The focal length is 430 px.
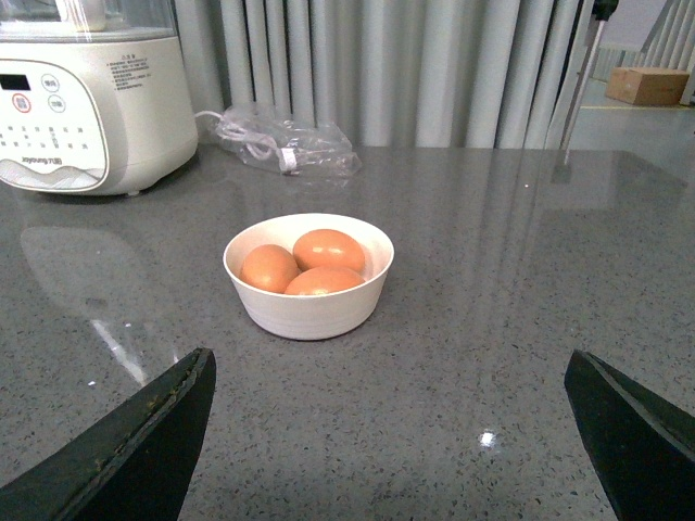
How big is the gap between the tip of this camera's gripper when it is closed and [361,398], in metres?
0.158

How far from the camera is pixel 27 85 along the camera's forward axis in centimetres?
41.5

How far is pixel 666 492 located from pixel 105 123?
505mm

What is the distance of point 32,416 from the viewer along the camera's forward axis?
0.237m

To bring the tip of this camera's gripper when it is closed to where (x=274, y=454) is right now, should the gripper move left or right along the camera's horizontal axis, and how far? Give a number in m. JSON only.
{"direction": "left", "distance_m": 0.045}

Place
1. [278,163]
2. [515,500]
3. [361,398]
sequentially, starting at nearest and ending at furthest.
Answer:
[515,500]
[361,398]
[278,163]

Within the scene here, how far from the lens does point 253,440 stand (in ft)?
0.739

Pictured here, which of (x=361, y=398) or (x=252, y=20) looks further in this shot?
(x=252, y=20)

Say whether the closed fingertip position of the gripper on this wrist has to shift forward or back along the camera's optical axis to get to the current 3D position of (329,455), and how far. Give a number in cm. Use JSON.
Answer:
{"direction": "forward", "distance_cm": 11.7}

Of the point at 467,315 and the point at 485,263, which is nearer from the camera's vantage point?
the point at 467,315

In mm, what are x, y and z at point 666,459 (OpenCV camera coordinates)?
(54, 33, 73)

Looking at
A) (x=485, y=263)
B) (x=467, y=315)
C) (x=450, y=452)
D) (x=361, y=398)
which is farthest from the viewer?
(x=485, y=263)

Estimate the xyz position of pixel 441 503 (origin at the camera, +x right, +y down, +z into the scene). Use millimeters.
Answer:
(43, 109, 197)

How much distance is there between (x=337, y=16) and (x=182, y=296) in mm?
487

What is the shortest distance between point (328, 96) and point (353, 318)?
1.590ft

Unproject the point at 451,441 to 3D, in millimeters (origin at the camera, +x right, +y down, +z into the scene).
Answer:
(54, 92, 225)

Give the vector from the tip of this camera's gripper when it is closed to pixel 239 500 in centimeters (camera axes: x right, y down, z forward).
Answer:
(-5.8, 8.6, 9.7)

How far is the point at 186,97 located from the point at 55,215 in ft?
0.704

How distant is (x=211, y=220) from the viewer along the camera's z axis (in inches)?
17.88

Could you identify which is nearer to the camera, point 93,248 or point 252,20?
point 93,248

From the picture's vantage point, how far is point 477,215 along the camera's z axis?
0.473 m

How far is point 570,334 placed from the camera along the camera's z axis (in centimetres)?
29.9

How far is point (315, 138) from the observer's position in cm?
59.5

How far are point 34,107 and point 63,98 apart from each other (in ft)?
0.113

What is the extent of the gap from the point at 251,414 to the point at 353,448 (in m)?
0.060

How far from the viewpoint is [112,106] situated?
43.7 cm

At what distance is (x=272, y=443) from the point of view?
22.3cm
